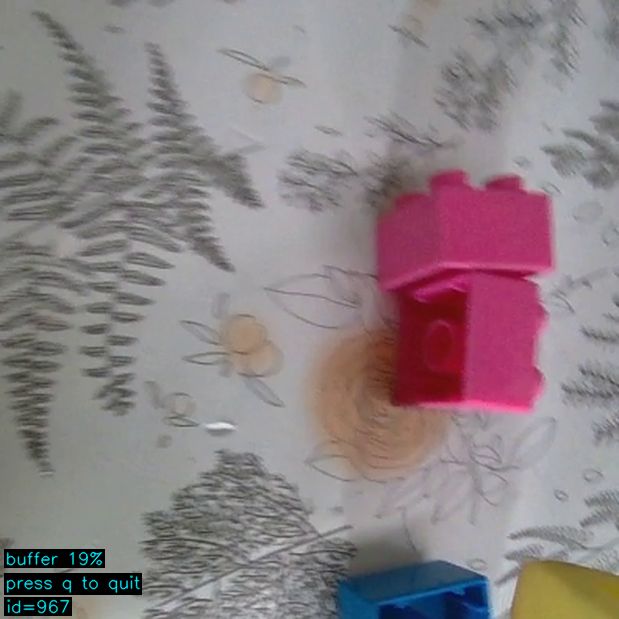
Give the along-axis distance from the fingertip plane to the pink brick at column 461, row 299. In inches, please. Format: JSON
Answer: {"answer_in": 2.8}
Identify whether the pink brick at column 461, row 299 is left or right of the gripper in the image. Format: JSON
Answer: {"answer": "right"}
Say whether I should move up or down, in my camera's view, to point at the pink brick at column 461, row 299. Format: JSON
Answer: {"answer": "up"}
